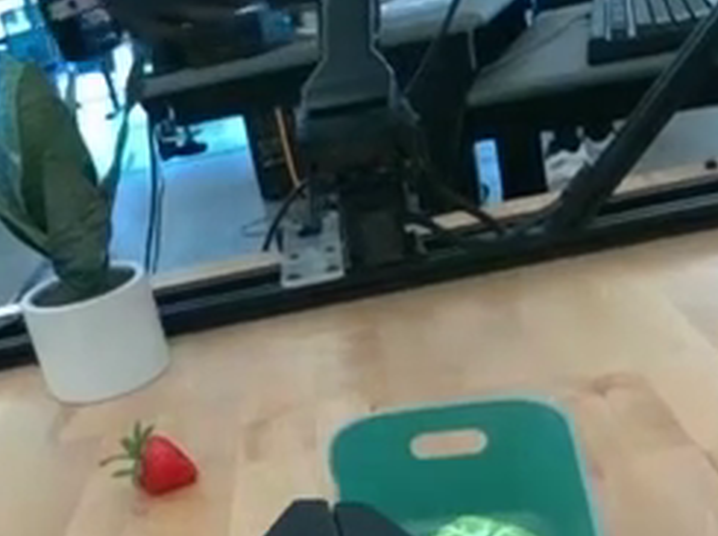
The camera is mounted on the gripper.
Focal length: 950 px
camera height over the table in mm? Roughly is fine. The camera is at 268 millimetres.
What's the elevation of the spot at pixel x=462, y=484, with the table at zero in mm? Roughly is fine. It's 24 millimetres up.
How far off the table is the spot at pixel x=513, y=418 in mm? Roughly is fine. It's 55 millimetres up.
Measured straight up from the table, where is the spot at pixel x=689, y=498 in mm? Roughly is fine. Its height is 0 millimetres.
